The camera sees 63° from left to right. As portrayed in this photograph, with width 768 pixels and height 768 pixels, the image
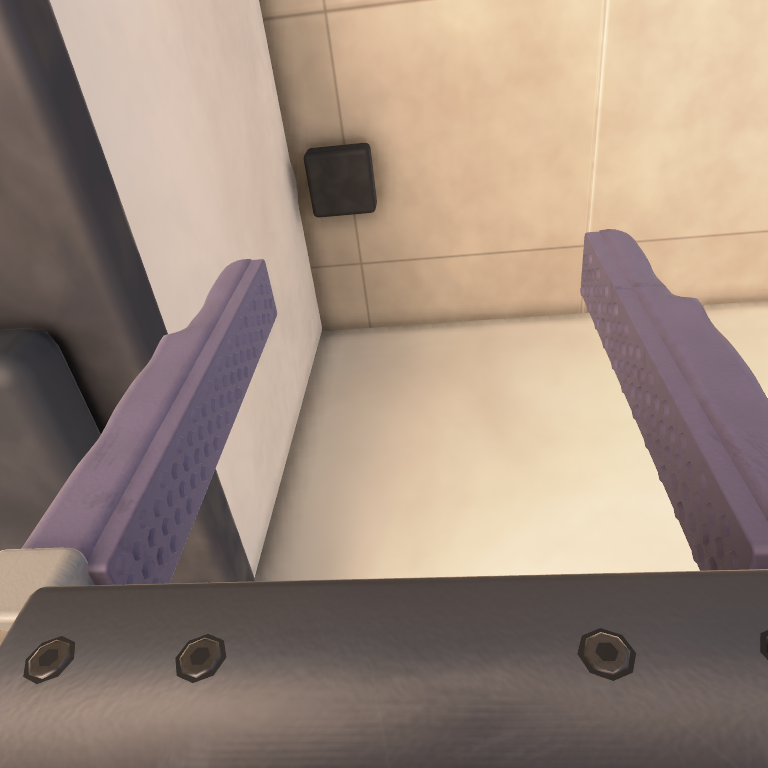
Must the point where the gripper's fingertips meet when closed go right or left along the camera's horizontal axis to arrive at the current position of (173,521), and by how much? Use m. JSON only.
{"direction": "left", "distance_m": 0.044}

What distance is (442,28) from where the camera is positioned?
1041 mm

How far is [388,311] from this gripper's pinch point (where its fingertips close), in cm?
119.3

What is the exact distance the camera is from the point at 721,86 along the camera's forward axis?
1067 mm

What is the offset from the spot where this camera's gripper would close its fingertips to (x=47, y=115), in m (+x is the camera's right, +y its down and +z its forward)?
(-0.166, -0.096, 0.128)

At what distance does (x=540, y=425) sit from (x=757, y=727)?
102.4cm

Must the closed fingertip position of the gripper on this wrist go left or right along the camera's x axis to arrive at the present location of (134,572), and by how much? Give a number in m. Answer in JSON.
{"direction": "left", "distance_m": 0.046}

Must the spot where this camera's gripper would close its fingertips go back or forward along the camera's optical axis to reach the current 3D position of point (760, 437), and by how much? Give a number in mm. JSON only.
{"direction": "back", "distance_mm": 77}

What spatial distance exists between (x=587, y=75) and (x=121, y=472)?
1.174 meters

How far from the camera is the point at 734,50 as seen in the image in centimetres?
103.5

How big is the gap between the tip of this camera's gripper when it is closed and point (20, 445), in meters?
0.278

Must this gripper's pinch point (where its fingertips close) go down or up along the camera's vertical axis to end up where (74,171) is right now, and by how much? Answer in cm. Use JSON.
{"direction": "up", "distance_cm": 7.6}

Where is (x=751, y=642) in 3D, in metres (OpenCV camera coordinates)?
(0.032, 0.022, 0.054)

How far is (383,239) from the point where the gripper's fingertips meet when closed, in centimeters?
112.4

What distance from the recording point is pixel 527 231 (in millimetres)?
1232

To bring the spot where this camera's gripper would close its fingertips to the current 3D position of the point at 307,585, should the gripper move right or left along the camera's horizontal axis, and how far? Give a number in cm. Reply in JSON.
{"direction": "left", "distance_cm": 1.8}

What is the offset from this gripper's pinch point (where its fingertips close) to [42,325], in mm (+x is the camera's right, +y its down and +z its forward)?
(-202, -4, 190)

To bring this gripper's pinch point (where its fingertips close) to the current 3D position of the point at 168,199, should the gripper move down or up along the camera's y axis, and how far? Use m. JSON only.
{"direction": "up", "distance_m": 0.158}

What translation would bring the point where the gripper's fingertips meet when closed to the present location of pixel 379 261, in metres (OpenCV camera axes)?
(-0.019, -0.221, 1.121)

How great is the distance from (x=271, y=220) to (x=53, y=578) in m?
0.988
